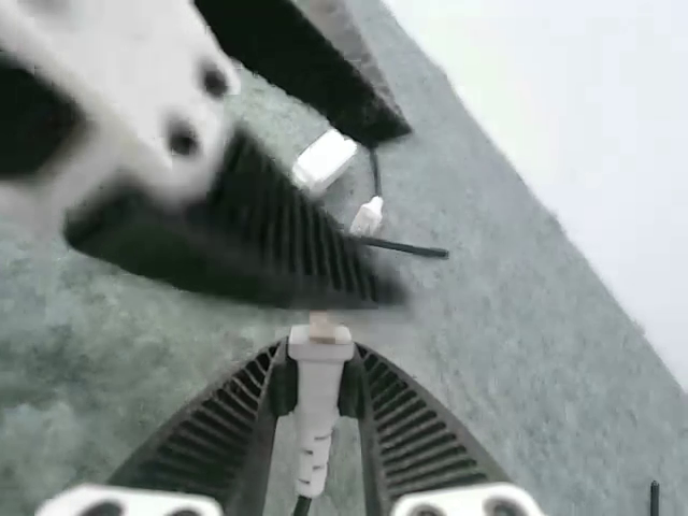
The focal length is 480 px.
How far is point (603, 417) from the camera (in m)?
0.345
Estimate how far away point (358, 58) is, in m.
0.105
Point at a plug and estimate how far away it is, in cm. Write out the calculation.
Location: (367, 223)
Edge pixels: (357, 211), (381, 222)
Span in the image = √((381 - 357)² + (222 - 211)²) = 26 px
Actual span ≈ 1.6 cm
Distance from the camera = focal length · actual span / span in the image = 480 · 1.6 / 26 = 29.5 cm
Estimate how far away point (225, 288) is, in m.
0.074
